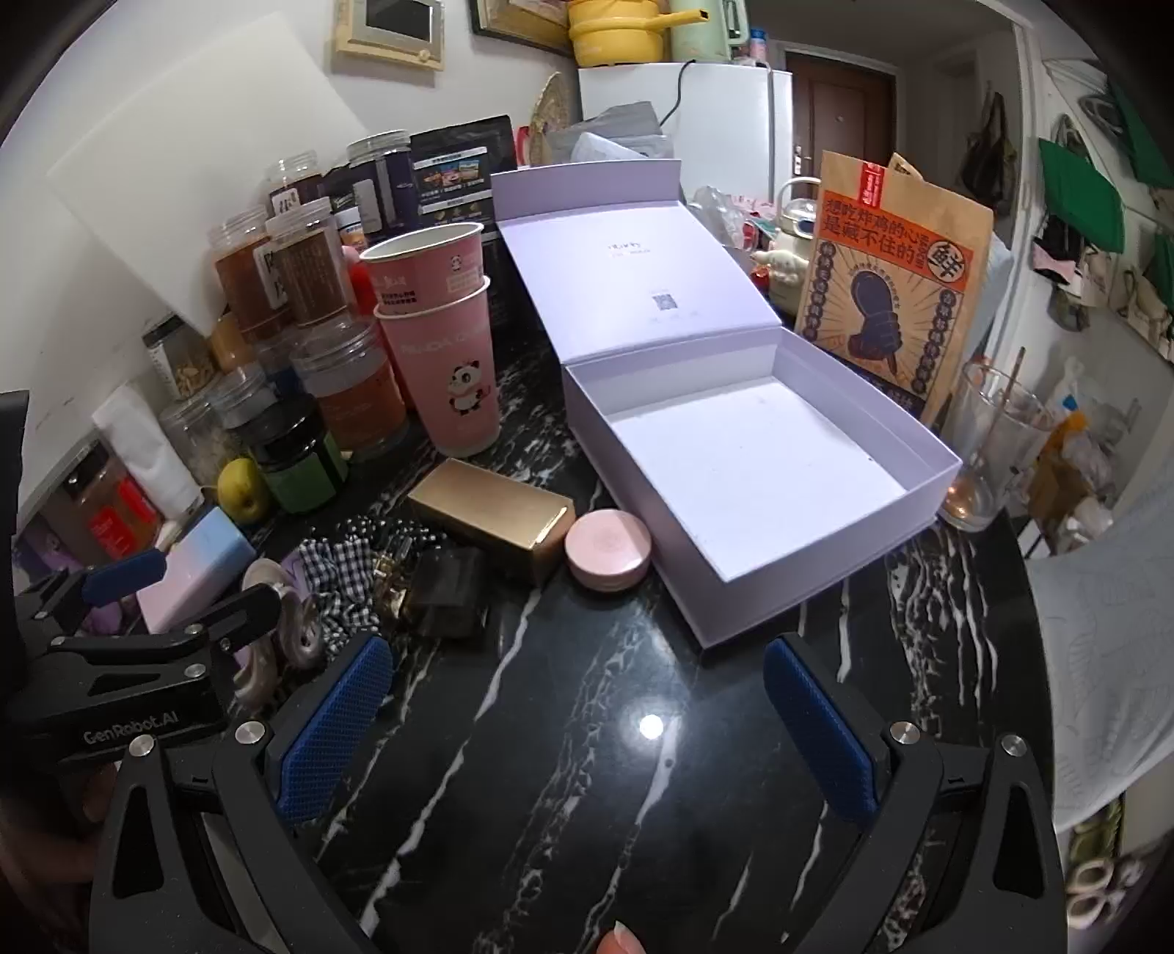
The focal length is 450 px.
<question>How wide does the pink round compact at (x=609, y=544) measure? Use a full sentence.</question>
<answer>The pink round compact at (x=609, y=544) is roughly 0.049 m across.</answer>
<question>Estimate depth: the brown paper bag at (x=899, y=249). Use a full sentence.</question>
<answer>The brown paper bag at (x=899, y=249) is at a depth of 0.249 m.</answer>
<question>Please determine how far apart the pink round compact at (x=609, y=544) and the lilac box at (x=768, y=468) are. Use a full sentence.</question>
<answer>The lilac box at (x=768, y=468) lies at a distance from the pink round compact at (x=609, y=544) of about 0.149 m.</answer>
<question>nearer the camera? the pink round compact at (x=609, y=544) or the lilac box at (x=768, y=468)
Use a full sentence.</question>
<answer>Between the pink round compact at (x=609, y=544) and the lilac box at (x=768, y=468), the one more in the foreground is the pink round compact.</answer>
